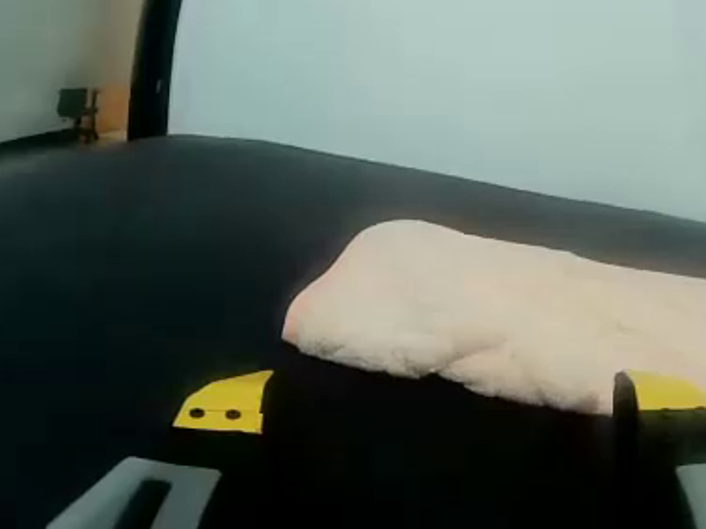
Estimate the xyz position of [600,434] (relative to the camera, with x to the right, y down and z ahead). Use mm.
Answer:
(66, 52, 89)

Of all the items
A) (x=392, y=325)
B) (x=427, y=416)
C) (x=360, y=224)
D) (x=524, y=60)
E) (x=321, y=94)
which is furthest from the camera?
(x=321, y=94)

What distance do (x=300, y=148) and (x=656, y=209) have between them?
1.930ft

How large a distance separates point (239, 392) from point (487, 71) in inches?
21.18

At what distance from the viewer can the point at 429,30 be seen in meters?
0.477

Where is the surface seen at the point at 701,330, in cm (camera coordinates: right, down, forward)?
(15.0, 3.8, 12.4)

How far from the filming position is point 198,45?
1.819 feet

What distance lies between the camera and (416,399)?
142 millimetres

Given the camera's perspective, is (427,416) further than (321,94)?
No

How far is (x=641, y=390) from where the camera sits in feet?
0.235

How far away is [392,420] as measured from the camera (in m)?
0.103

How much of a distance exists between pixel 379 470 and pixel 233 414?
0.116 ft

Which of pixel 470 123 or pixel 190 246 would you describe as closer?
pixel 190 246

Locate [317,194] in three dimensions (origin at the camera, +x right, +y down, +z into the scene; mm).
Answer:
(-30, -56, 318)

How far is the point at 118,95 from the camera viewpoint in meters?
0.541

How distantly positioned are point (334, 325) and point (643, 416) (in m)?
0.120

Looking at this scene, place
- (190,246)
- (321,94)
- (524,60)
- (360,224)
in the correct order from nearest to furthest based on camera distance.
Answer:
(190,246)
(360,224)
(524,60)
(321,94)

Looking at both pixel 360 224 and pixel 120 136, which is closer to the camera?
pixel 360 224

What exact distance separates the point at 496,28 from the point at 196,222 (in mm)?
480

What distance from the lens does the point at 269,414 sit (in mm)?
85

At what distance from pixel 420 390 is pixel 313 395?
40 mm

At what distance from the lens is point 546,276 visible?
0.164 meters

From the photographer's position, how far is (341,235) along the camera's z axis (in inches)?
9.24
